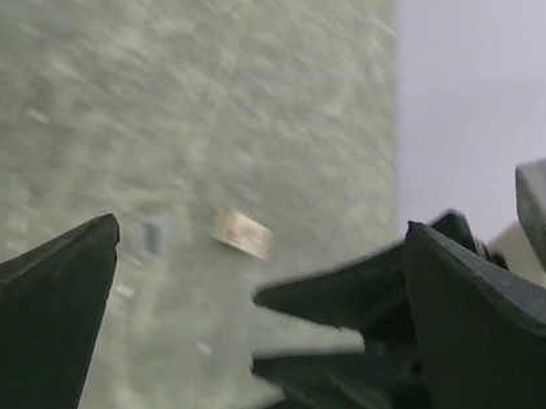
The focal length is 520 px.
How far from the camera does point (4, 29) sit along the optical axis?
0.313 meters

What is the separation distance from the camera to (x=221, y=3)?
1.554 feet

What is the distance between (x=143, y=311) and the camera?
1.334 feet

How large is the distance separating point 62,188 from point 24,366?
27.0cm

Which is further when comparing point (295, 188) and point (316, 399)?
point (295, 188)

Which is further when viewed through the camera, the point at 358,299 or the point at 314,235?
the point at 314,235

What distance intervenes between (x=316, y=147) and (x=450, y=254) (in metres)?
0.508

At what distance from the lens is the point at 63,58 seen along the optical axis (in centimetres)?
34.6

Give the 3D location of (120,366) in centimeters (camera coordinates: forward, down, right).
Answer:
(39.0, 12.0, -11.3)

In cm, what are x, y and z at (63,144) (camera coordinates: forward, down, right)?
(34.9, -4.1, -14.3)

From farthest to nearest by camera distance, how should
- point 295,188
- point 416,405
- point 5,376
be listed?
point 295,188
point 416,405
point 5,376

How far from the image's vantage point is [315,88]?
0.612 m

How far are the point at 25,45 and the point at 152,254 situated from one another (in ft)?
0.590

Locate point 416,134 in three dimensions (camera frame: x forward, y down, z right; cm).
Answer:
(83.2, -11.5, 23.5)

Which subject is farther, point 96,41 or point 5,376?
point 96,41

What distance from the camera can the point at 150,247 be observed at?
41.0cm

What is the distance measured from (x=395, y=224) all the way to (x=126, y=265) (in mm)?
516

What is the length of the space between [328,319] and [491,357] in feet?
0.707

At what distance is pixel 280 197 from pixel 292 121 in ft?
0.290

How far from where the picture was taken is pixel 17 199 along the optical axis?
1.063 ft

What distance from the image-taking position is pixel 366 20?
72.8 centimetres

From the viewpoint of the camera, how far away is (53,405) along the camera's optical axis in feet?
0.369

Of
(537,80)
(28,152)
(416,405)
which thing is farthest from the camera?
(537,80)
